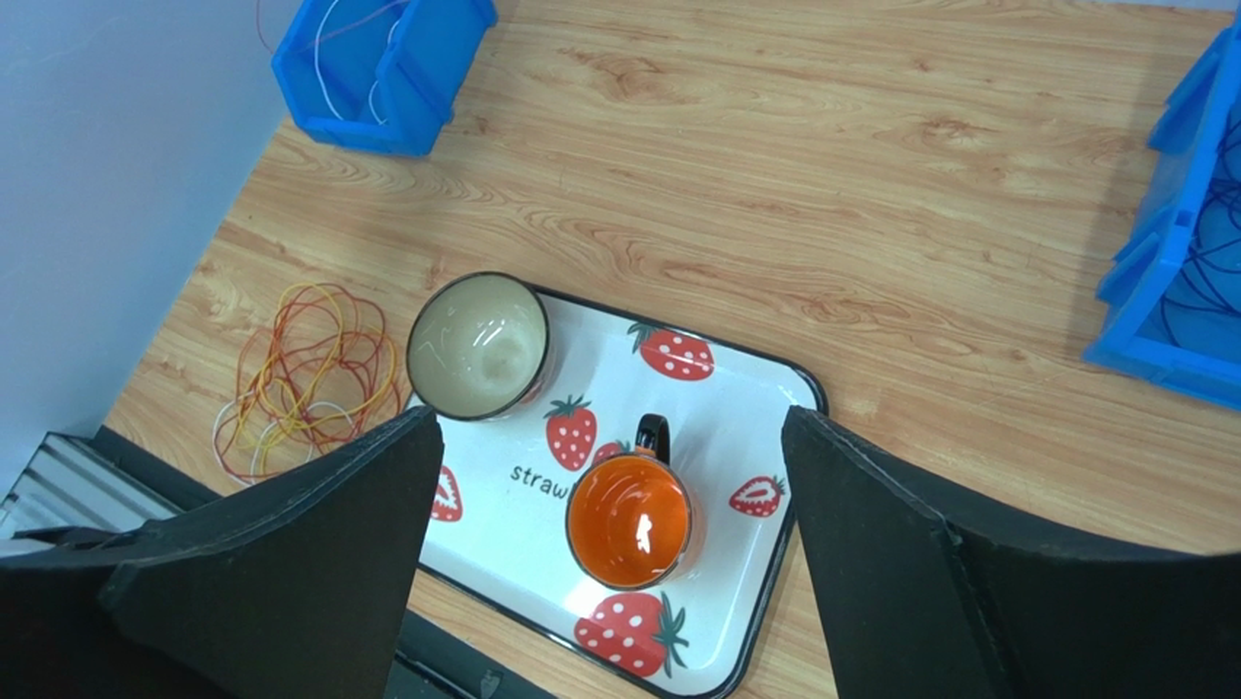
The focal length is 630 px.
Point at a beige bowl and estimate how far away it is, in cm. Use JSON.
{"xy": [479, 335], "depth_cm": 57.1}
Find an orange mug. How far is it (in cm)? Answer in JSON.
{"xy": [635, 524], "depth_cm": 48.9}
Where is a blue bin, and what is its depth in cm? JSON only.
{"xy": [407, 72], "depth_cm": 62.6}
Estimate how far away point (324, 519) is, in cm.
9.0
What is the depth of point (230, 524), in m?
0.079
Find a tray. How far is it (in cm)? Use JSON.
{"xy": [493, 546], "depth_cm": 53.0}
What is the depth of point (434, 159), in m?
0.694
